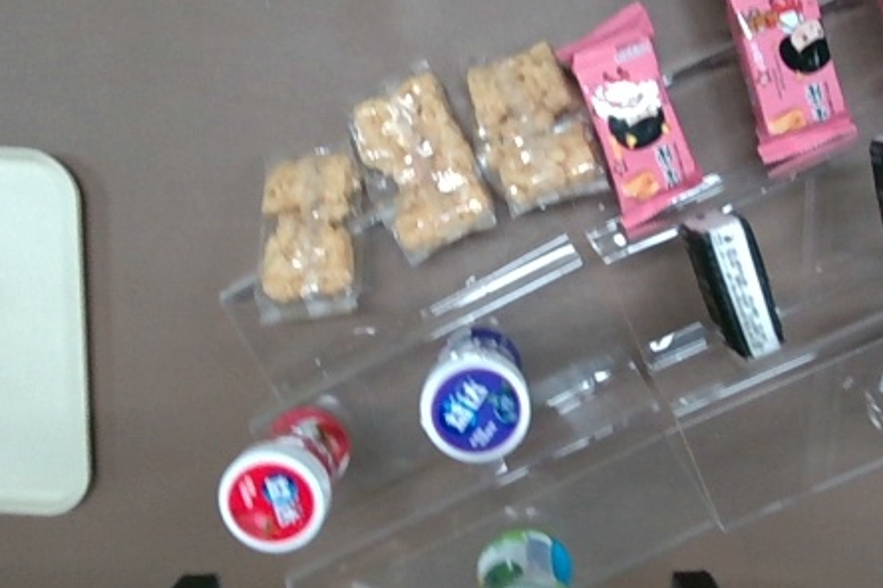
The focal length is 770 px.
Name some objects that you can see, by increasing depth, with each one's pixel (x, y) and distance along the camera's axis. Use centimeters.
- pink snack package: [651, 165], 46.7 cm
- wrapped oat bar: [537, 142], 48.3 cm
- wrapped oat bar: [410, 136], 49.7 cm
- wrapped oat bar: [311, 201], 50.1 cm

